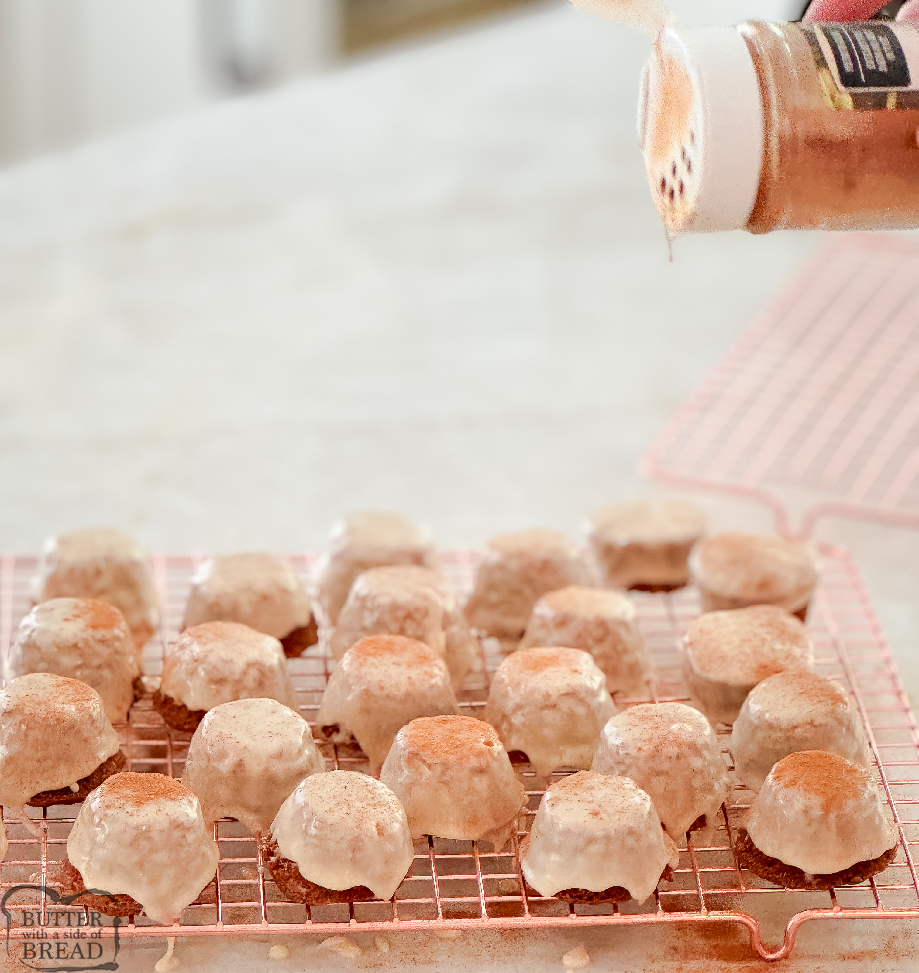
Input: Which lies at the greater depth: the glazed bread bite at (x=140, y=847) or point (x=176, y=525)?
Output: I'd go with point (x=176, y=525).
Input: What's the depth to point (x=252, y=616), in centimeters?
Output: Looks like 73.1 cm.
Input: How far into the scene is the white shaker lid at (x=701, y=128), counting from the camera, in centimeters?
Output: Roughly 55.5 cm from the viewpoint.
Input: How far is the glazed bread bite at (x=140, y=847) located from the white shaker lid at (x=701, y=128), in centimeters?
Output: Straight line: 24.8 cm.
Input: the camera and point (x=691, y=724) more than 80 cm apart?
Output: No.
